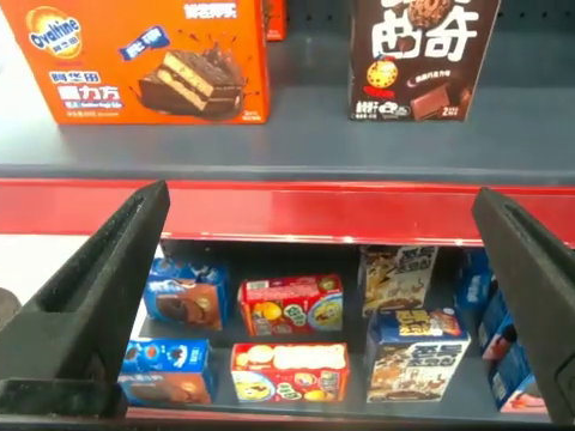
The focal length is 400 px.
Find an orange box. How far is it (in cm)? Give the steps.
Location: (141, 61)
Edge pixels: (29, 62), (265, 62)
Span in the image = 265 - 29 = 236 px
Physical span: about 17.6 cm
Distance = focal length * physical span / span in the image = 400 * 17.6 / 236 = 29.8 cm
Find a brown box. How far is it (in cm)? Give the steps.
Location: (418, 37)
Edge pixels: (351, 60), (482, 60)
Span in the image = 482 - 351 = 131 px
Physical span: about 9.1 cm
Distance = focal length * physical span / span in the image = 400 * 9.1 / 131 = 27.8 cm
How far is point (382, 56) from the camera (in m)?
0.274
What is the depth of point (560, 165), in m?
0.262
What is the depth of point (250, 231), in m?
0.269
